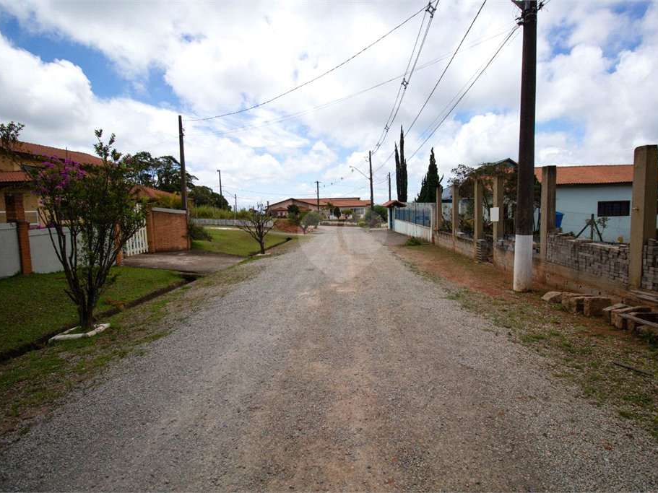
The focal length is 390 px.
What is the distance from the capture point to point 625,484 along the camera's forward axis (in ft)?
8.00

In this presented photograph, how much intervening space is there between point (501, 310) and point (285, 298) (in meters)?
4.21

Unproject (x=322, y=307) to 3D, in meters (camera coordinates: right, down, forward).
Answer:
(-0.12, 1.15, 7.23)

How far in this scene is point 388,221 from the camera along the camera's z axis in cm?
4099

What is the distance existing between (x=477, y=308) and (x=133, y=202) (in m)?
6.15

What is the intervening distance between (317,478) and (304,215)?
133 feet

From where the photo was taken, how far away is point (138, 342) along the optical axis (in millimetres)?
5721

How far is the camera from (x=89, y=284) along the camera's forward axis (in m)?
6.25

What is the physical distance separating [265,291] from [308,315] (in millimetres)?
2620

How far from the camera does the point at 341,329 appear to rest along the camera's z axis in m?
5.83

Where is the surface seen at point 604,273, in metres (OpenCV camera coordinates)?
(5.09, 0.51, 7.00)

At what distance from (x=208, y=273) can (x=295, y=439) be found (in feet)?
35.1

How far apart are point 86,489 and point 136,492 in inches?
14.3

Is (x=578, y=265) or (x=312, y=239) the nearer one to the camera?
(x=578, y=265)

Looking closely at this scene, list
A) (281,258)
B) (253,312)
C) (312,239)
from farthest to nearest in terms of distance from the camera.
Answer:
(312,239)
(281,258)
(253,312)

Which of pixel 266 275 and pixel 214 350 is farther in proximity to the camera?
pixel 266 275

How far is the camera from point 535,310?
6.68 meters

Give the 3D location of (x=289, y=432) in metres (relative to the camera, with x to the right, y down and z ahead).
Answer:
(-0.32, 1.50, 3.13)

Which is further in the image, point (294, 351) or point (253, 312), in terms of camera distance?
point (253, 312)

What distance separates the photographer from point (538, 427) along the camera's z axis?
121 inches

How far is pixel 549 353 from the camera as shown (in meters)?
4.60

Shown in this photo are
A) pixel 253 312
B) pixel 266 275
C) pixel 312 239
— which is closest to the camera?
pixel 253 312

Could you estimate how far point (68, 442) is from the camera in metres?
3.20
